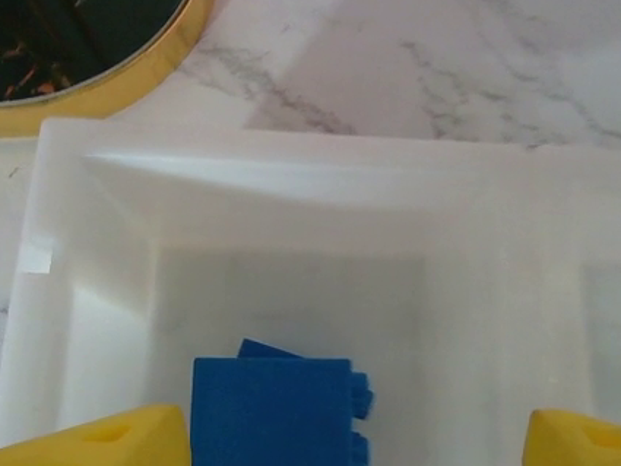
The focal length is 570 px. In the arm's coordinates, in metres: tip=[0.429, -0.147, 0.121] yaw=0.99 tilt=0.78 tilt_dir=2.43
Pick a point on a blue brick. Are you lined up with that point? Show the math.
Blue brick: pixel (273, 425)
Going straight down, the gripper lands at: (334, 428)
Error right in the image: about -0.015 m
Error up in the image: about 0.001 m
Image right, in the arm's axes = (cos(yaw), sin(yaw)) = (cos(0.99), sin(0.99)) = (0.549, 0.836)
Image up, in the arm's axes = (-sin(yaw), cos(yaw)) = (-0.836, 0.549)
Move = error right * image right + error up * image up = -0.015 * (0.549, 0.836) + 0.001 * (-0.836, 0.549) = (-0.009, -0.012) m
New position = tip + move = (0.429, -0.147) + (-0.009, -0.012) = (0.420, -0.159) m
Length of the move = sqrt((-0.009)^2 + (-0.012)^2) = 0.015 m
Lined up (within 0.02 m)? 0.015 < 0.02, so yes
